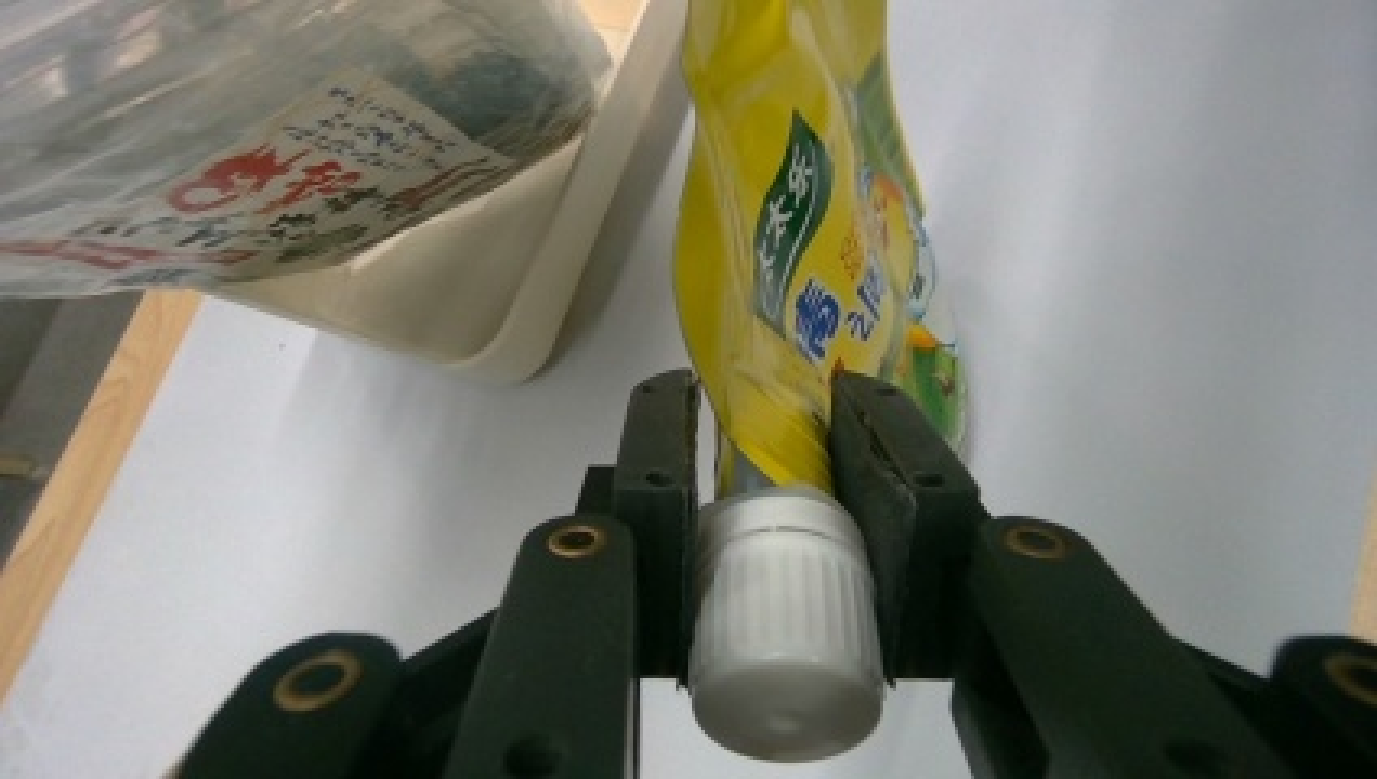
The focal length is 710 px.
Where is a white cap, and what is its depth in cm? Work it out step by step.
Position in the image: (787, 676)
Edges: (699, 624), (875, 624)
Size in the image = 875 - 699 = 176 px
Physical size: about 2.0 cm
Depth = focal length * physical size / size in the image = 710 * 2.0 / 176 = 8.1 cm
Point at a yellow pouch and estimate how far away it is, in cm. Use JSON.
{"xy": [807, 271], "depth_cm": 11.0}
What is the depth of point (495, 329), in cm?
31.1
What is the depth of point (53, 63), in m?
0.120
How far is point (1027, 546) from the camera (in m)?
0.072
